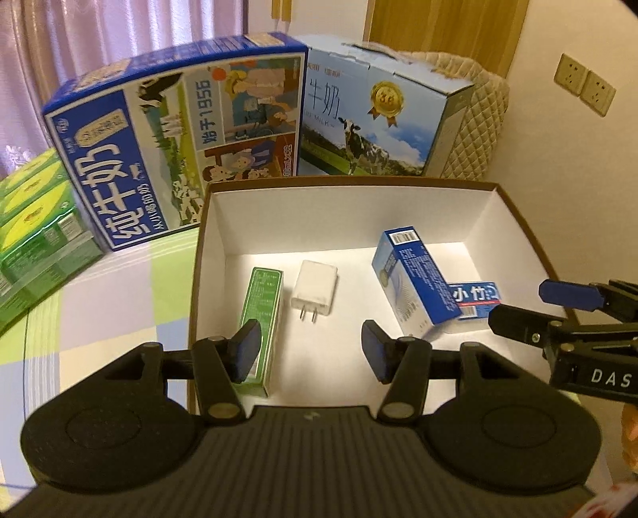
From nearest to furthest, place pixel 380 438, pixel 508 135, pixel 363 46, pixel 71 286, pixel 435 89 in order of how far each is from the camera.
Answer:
pixel 380 438
pixel 435 89
pixel 71 286
pixel 363 46
pixel 508 135

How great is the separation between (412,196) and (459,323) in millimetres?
153

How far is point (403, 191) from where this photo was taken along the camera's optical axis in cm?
31.0

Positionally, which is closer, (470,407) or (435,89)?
(470,407)

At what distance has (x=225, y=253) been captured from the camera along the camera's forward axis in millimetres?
354

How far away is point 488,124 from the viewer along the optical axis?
1.968 ft

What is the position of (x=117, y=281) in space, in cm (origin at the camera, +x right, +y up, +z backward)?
(-25.0, -3.6, -32.2)

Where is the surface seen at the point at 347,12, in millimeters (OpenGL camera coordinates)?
(68, 454, -418)

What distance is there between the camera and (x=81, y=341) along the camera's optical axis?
0.875 ft

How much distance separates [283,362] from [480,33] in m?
0.757

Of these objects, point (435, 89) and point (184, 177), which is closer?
point (435, 89)

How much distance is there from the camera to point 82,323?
28.0 centimetres

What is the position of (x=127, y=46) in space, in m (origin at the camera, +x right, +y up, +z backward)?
(-0.702, 0.790, -0.758)

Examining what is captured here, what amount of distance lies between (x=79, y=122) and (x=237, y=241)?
226 mm

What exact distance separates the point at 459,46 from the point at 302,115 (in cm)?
47.1

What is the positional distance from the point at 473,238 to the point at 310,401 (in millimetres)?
307

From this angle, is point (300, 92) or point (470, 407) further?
point (300, 92)

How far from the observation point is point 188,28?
0.804 metres

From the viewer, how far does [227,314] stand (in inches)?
11.99

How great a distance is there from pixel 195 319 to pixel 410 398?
165 mm

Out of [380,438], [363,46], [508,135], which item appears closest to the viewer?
[380,438]

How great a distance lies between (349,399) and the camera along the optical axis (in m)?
0.267

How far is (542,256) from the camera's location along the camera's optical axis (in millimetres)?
252
